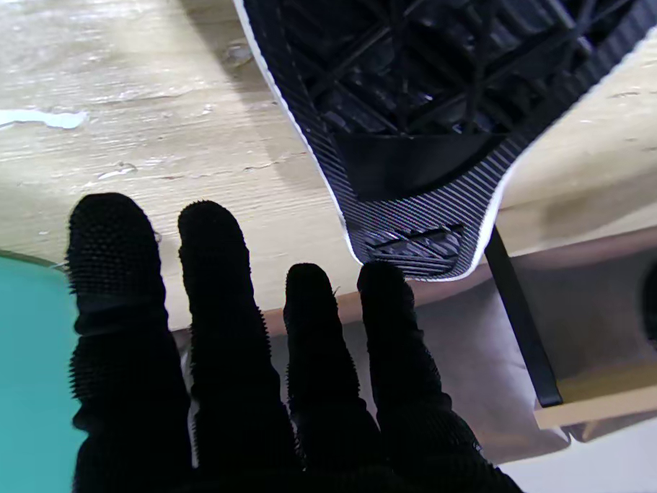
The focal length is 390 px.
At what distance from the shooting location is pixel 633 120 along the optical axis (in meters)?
0.226

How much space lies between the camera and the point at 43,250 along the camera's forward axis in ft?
0.696

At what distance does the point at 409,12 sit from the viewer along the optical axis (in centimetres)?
7.0

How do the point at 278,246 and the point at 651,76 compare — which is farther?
the point at 278,246

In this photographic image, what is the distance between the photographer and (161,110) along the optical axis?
0.467 feet

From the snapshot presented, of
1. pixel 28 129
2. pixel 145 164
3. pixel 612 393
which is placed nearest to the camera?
pixel 28 129

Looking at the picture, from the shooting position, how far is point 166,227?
0.221m

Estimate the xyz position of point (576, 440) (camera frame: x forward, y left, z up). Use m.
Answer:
(0.422, -0.265, -0.208)

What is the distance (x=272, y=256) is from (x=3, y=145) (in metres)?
0.185

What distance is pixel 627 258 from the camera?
486 millimetres

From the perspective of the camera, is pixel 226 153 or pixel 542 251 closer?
pixel 226 153

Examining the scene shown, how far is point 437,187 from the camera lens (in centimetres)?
11.4

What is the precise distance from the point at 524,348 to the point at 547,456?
8.42 inches

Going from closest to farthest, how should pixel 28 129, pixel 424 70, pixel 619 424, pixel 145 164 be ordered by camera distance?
pixel 424 70 → pixel 28 129 → pixel 145 164 → pixel 619 424

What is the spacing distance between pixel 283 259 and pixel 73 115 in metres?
0.193

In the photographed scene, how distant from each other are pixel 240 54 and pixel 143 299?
0.283ft

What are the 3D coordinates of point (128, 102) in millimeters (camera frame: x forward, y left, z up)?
(135, 70, 50)

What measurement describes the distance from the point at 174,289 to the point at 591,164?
31.6cm

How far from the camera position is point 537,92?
8.4 cm

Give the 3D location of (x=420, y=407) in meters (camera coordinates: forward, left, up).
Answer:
(0.110, -0.026, -0.045)

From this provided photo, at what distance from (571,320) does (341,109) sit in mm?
479

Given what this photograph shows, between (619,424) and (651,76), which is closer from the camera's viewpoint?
(651,76)

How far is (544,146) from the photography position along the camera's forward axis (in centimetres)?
23.5
